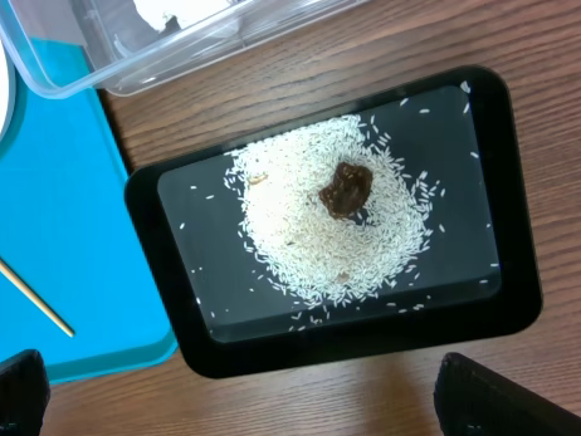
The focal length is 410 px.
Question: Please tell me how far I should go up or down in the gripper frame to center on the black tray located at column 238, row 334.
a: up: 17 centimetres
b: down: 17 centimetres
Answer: b

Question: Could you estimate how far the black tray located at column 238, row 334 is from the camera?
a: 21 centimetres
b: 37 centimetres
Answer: b

